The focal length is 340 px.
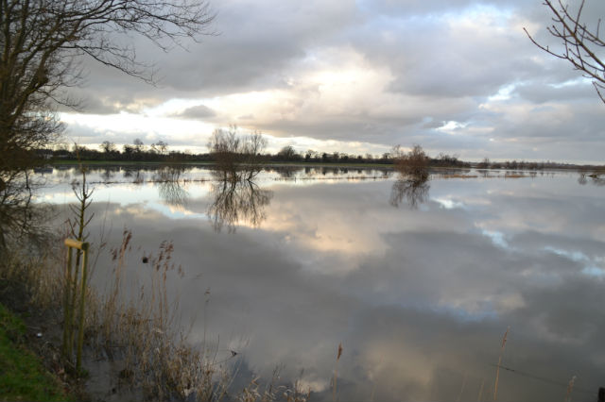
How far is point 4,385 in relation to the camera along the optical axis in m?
2.64

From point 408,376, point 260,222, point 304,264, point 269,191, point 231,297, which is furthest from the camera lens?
point 269,191

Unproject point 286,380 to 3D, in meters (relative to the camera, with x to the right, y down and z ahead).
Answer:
(-0.19, 2.20, 4.21)

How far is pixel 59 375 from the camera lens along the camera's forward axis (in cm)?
346

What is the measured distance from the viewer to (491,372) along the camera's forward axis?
453 cm

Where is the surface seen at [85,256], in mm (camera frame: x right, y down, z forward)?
(-2043, 521, 3244)

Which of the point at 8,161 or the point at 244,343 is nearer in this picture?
the point at 244,343

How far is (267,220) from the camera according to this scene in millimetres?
14398

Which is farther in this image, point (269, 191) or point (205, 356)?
point (269, 191)

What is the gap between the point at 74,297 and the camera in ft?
11.4

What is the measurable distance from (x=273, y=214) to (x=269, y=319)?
9954 mm

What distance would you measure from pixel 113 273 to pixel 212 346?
3579mm

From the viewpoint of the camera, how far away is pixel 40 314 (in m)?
4.99

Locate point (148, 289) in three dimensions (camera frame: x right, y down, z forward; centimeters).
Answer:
(-291, 167, 652)

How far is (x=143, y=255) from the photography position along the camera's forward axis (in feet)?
29.0

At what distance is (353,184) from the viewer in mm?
33750

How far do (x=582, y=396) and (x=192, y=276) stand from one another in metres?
6.87

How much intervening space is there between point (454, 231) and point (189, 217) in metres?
10.7

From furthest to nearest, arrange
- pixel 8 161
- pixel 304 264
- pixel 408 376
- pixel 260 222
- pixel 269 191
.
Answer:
pixel 269 191 > pixel 260 222 > pixel 8 161 > pixel 304 264 > pixel 408 376

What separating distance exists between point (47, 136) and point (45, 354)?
40.6ft

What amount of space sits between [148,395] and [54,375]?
0.96m

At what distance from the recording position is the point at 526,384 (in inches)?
169

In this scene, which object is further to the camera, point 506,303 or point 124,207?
point 124,207
